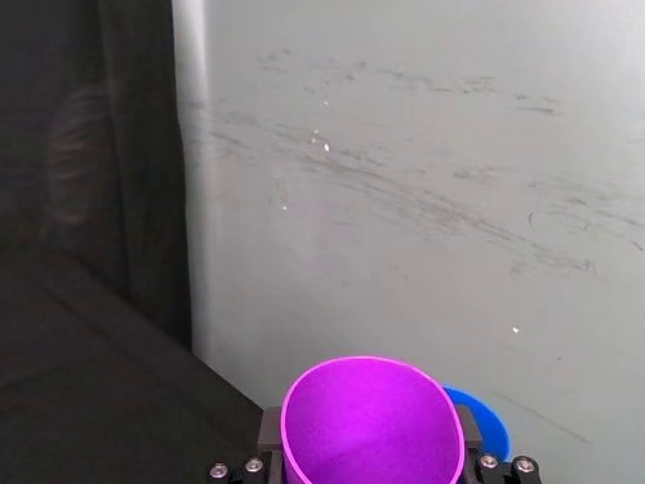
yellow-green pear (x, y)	no yellow-green pear visible
the purple cup distance from viewpoint	0.168 meters
